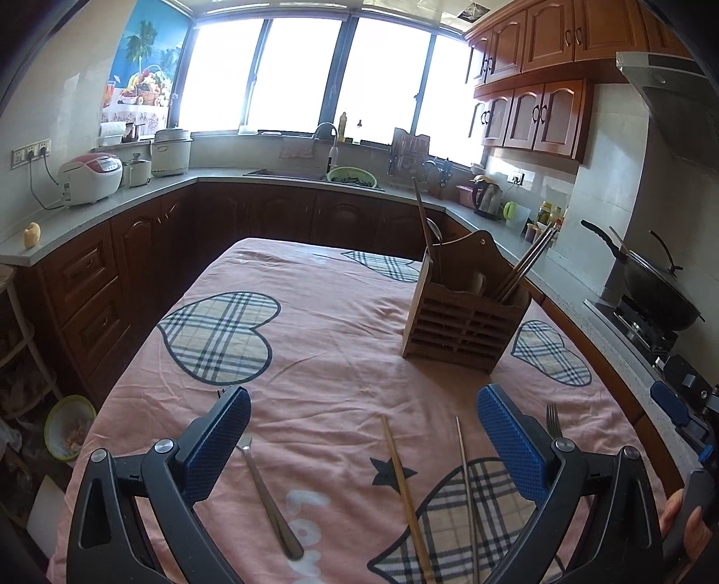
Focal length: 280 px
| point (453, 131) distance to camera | 6 ft |
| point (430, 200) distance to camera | 5 ft |
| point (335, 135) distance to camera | 6 ft |
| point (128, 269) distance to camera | 3 ft |
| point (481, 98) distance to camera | 5 ft |
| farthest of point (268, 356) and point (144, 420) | point (268, 356) |
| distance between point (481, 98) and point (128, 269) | 8 ft |
